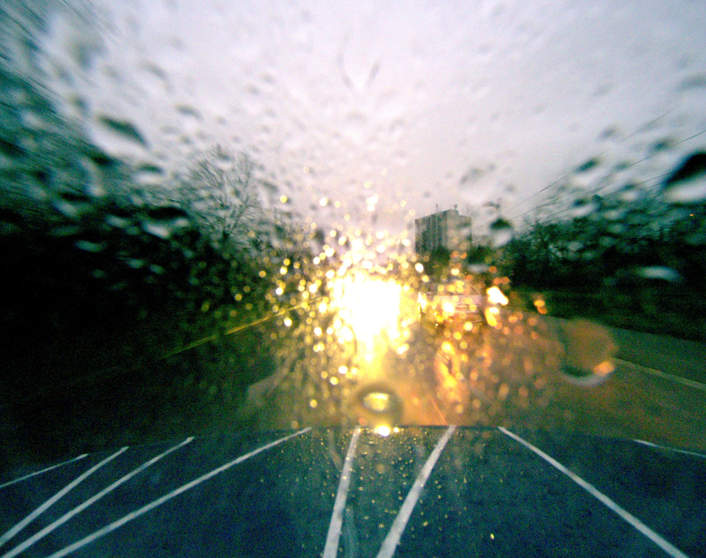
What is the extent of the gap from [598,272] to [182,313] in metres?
52.8

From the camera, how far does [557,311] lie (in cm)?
1151

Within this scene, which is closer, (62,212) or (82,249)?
(62,212)

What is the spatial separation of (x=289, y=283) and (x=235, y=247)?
1455 centimetres

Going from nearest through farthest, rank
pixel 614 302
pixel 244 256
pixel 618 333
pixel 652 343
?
1. pixel 652 343
2. pixel 618 333
3. pixel 614 302
4. pixel 244 256

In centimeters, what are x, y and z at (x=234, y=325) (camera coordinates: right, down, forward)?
(-454, 182, 1080)

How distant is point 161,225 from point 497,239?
41.0m

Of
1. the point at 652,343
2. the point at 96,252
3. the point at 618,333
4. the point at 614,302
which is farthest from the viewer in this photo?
the point at 614,302

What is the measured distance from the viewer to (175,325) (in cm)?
1045

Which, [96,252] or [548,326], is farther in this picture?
[96,252]

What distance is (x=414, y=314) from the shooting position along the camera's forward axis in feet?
42.3

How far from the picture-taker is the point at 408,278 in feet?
170

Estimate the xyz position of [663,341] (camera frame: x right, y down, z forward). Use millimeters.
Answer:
(7696, 1559, 6727)

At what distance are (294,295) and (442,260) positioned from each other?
16.6m

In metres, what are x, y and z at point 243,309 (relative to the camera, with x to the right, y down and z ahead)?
(-6.61, 1.86, 17.02)

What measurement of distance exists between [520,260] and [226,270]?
190ft

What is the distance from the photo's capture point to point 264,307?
18.7 meters

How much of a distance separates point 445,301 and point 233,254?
60.3 feet

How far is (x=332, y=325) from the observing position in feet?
36.5

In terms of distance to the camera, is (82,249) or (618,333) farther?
(82,249)

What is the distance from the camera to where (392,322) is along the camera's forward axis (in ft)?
37.3

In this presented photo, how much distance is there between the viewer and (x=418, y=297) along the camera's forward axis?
12044 millimetres

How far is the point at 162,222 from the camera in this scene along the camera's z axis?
50.7ft
